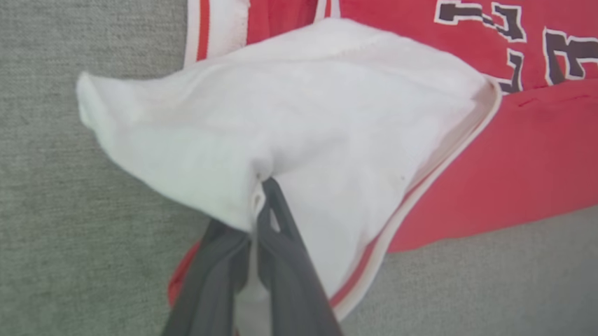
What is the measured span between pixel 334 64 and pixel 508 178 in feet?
0.423

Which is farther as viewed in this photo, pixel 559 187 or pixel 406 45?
pixel 559 187

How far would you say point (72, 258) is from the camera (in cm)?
10.9

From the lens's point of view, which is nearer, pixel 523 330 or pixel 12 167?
pixel 12 167

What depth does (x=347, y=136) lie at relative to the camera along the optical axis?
0.427 ft

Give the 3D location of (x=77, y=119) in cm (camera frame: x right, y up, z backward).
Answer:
(-7.7, 1.7, -11.3)

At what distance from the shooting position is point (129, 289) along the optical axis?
116 millimetres

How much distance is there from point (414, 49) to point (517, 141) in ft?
0.310

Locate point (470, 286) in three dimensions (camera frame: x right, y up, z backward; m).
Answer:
(0.087, -0.060, -0.185)

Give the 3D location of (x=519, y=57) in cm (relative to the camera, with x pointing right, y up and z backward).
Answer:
(12.4, 6.2, -20.4)

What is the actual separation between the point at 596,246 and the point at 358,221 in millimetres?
200

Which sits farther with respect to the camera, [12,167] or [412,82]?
[412,82]

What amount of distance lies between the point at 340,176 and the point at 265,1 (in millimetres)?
81

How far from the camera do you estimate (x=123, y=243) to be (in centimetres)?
11.6

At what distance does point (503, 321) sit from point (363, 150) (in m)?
0.137

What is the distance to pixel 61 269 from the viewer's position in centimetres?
10.8

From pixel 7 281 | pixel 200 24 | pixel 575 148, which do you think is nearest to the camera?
pixel 7 281

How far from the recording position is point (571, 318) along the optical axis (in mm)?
220

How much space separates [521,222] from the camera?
0.202m

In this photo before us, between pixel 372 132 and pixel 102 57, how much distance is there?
104mm

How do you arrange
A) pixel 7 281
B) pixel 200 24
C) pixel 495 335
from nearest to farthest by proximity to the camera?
pixel 7 281
pixel 200 24
pixel 495 335

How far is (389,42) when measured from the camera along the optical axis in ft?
0.481

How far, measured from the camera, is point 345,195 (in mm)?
128
